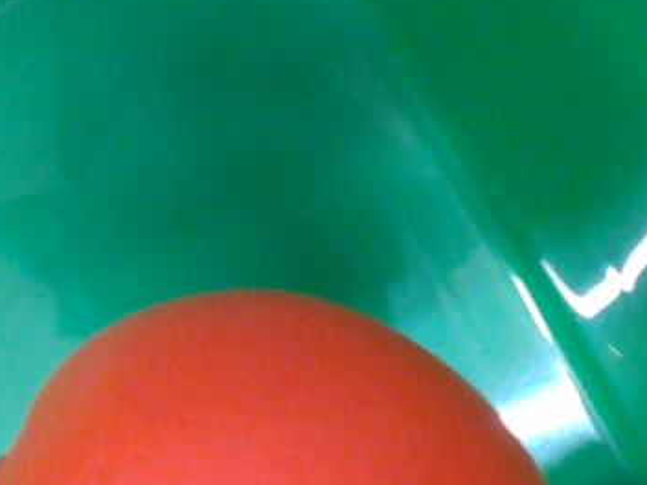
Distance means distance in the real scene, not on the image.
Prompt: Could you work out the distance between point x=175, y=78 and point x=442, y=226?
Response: Approximately 2.2 in.

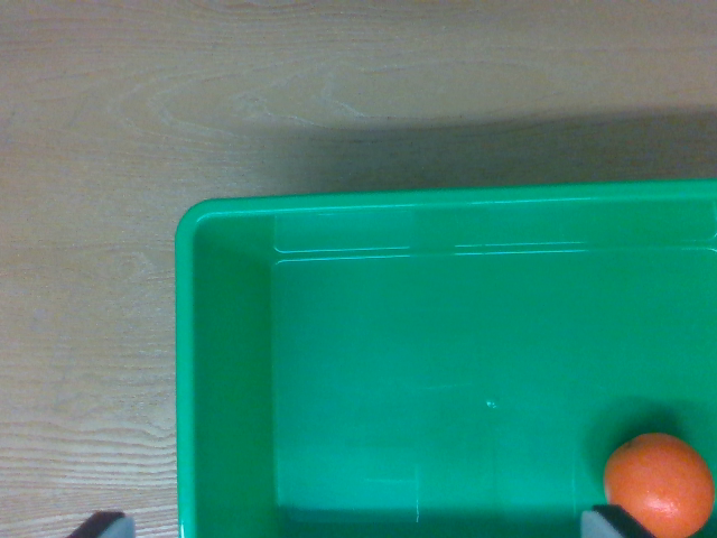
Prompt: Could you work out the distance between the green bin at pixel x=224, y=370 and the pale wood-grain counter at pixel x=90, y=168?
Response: Approximately 8.7 in.

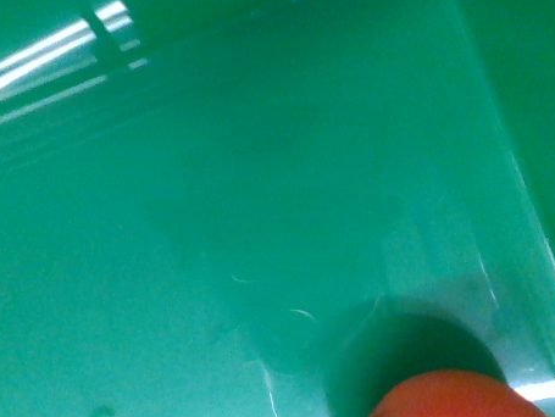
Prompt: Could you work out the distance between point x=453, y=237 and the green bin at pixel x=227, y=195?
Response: Approximately 3.2 in.

